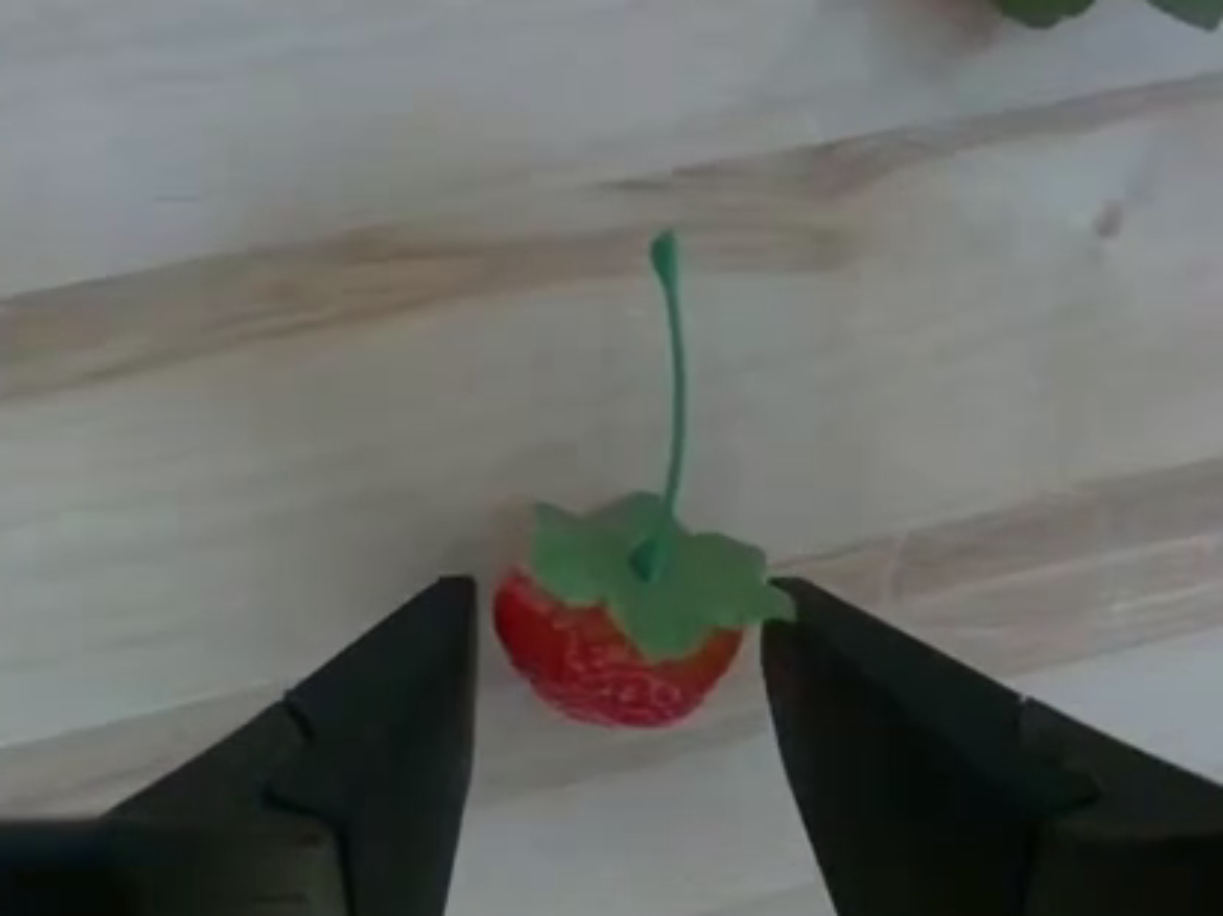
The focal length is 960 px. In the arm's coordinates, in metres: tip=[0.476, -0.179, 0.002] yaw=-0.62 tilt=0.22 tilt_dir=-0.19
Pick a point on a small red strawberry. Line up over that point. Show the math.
Small red strawberry: pixel (632, 599)
Spot straight below the gripper: (627, 627)
Error right in the image ~ -0.002 m
Error up in the image ~ 0.008 m
Image right, in the arm's axes = (cos(yaw), sin(yaw)) = (cos(-0.62), sin(-0.62)) = (0.814, -0.581)
Image up, in the arm's axes = (-sin(yaw), cos(yaw)) = (0.581, 0.814)
Move = error right * image right + error up * image up = -0.002 * (0.814, -0.581) + 0.008 * (0.581, 0.814) = (0.003, 0.008) m
New position = tip + move = (0.476, -0.179) + (0.003, 0.008) = (0.479, -0.171) m
Length of the move = sqrt(0.003**2 + 0.008**2) = 0.009 m
Already lined up (within 0.02 m)? 0.009 < 0.02, so yes
